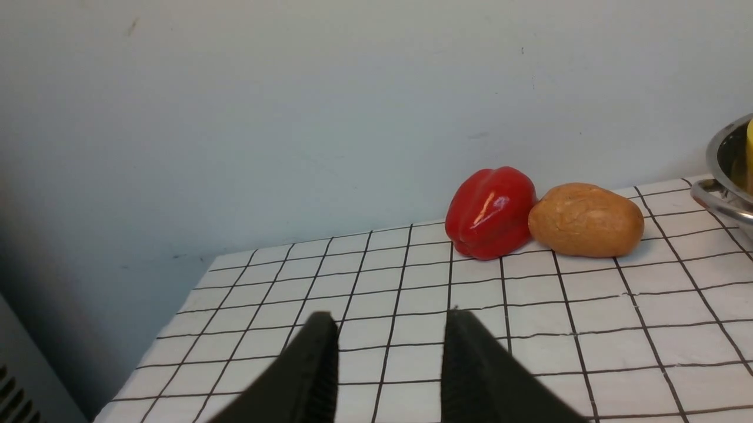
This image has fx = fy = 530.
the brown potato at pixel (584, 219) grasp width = 62 mm
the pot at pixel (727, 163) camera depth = 437 mm
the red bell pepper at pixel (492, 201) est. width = 73 mm
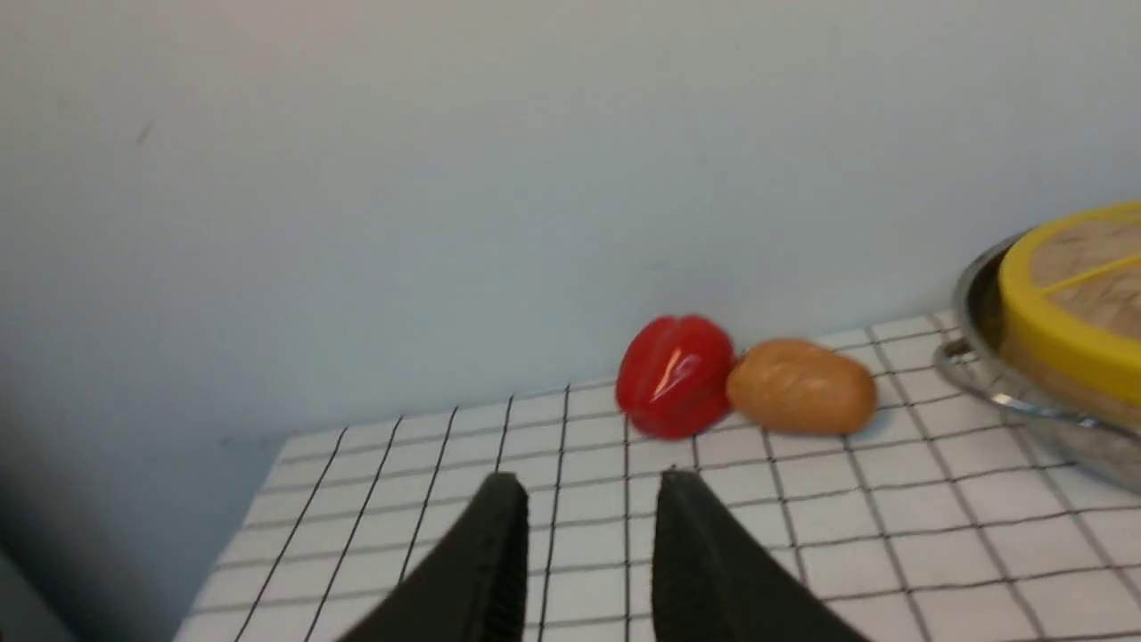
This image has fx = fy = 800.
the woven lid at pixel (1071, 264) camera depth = 468 mm
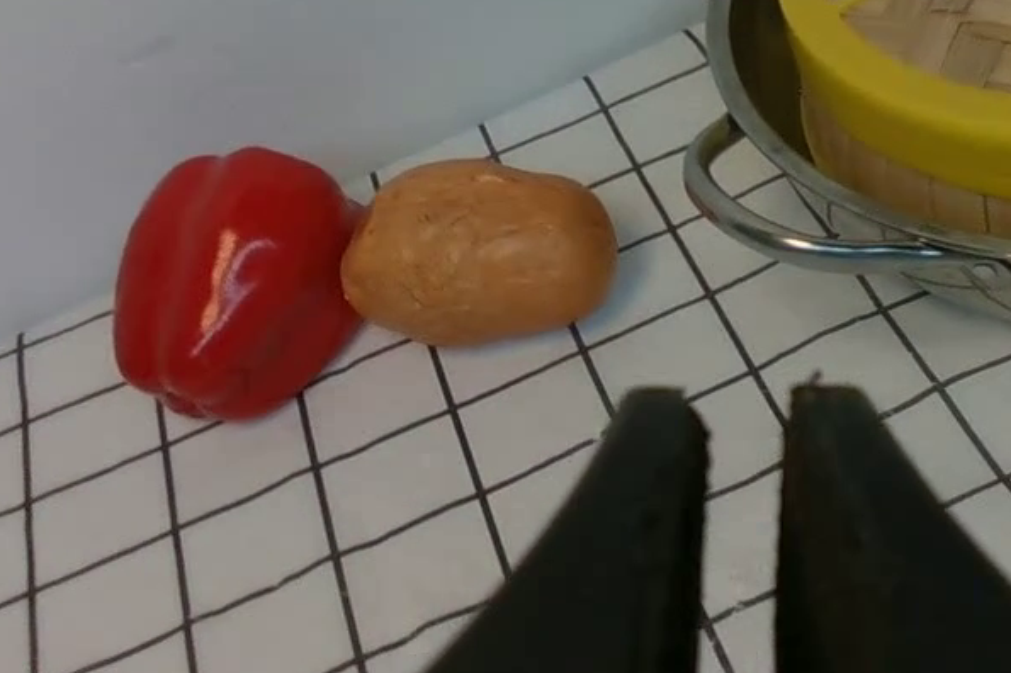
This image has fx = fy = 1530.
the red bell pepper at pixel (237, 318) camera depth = 497 mm
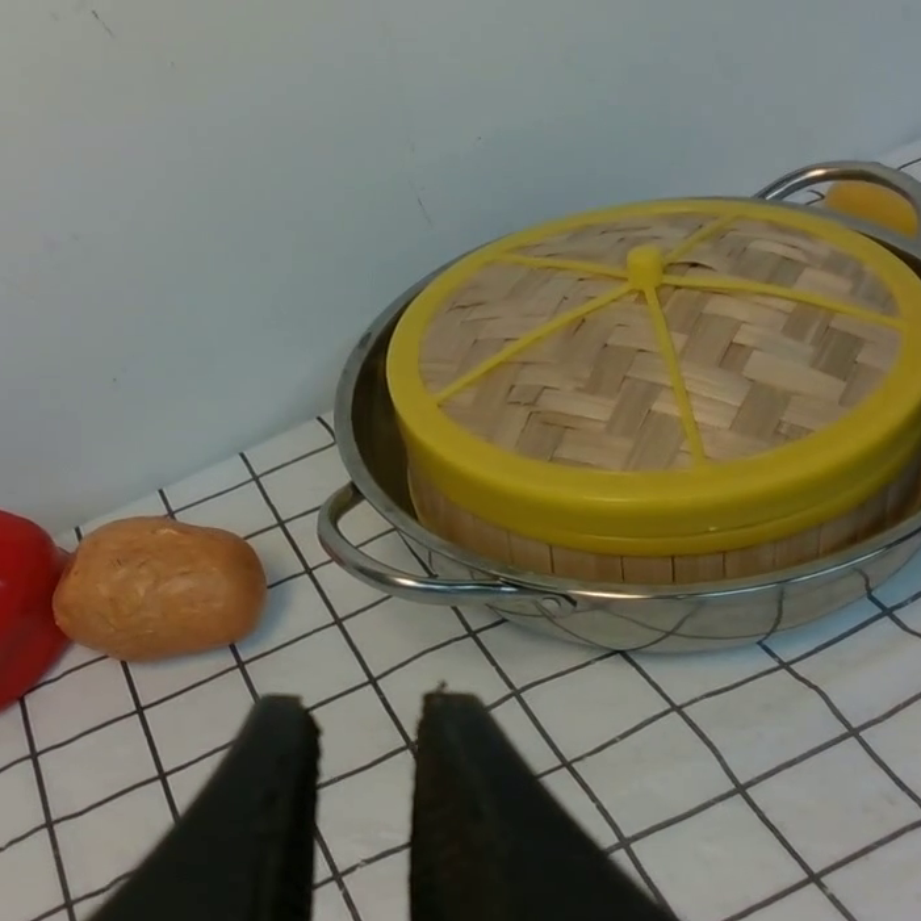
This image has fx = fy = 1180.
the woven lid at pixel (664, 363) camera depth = 467 mm
